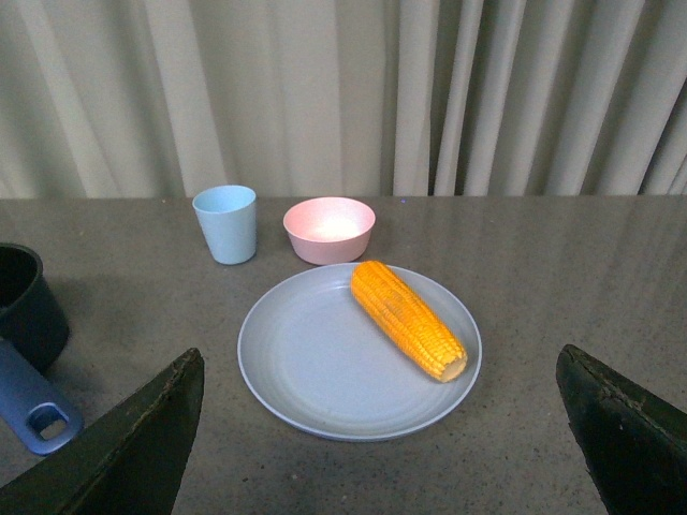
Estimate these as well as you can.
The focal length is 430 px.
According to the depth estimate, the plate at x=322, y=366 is 40.5 centimeters from the camera.
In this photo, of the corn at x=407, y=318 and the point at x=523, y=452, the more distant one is the corn at x=407, y=318.
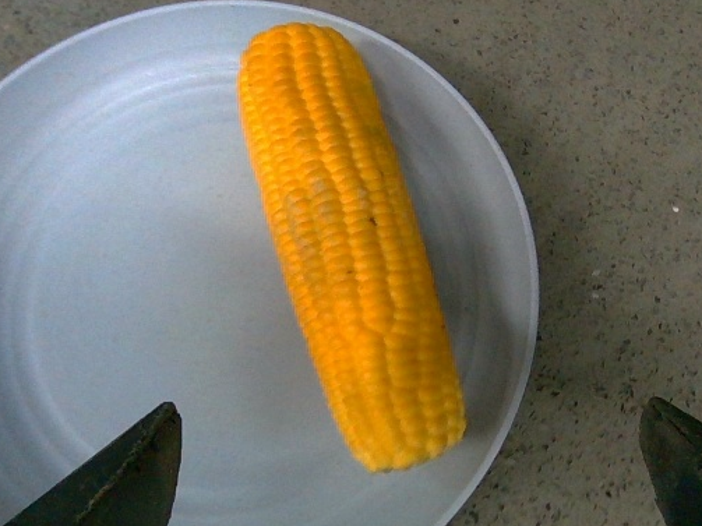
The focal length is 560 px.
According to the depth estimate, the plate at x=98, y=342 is 20.4 centimeters from the camera.
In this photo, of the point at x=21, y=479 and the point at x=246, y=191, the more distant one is the point at x=246, y=191.
